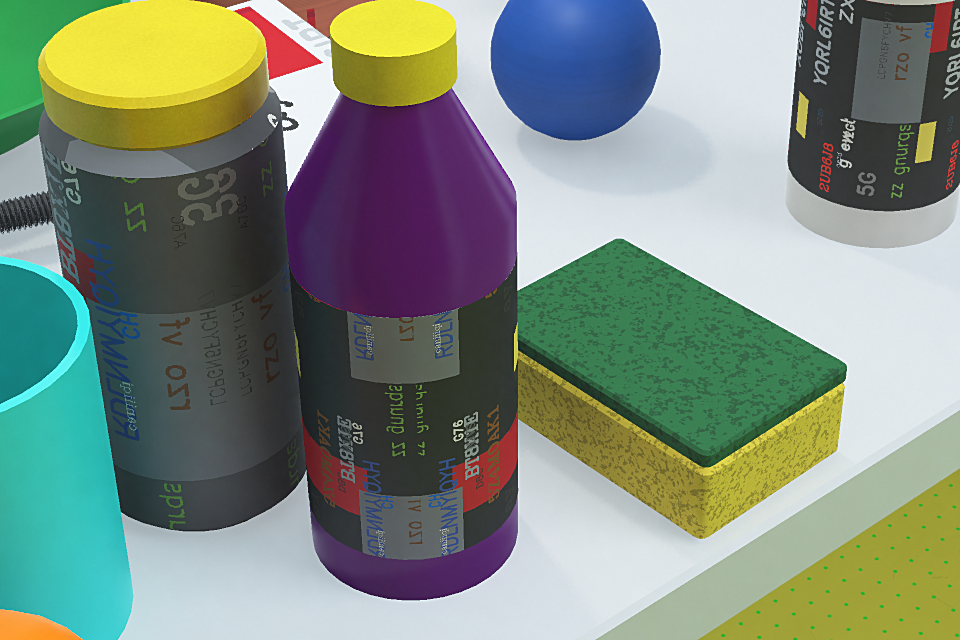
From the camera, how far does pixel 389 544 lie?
20.42 inches

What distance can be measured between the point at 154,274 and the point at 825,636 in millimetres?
1028

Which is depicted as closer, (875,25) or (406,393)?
(406,393)

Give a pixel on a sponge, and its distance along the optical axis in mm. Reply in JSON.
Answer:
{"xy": [672, 386], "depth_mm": 552}

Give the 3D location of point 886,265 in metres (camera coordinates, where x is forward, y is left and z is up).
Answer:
(0.659, -0.137, 0.018)

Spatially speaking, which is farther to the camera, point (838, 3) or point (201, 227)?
point (838, 3)

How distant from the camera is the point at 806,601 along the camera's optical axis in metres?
1.466

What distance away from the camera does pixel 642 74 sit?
2.296 ft

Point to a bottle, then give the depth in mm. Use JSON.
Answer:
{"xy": [405, 316], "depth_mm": 475}

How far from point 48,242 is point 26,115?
0.045 meters

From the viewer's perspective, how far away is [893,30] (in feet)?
2.035

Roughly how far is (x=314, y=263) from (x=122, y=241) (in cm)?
5.2

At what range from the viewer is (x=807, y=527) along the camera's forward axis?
0.568m

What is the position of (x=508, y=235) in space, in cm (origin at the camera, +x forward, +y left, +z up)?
(48.3, -0.7, 2.1)

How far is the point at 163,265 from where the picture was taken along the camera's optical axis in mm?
494

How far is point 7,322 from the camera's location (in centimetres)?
51.4

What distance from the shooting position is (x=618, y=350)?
1.858 ft

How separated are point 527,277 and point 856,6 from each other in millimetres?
139
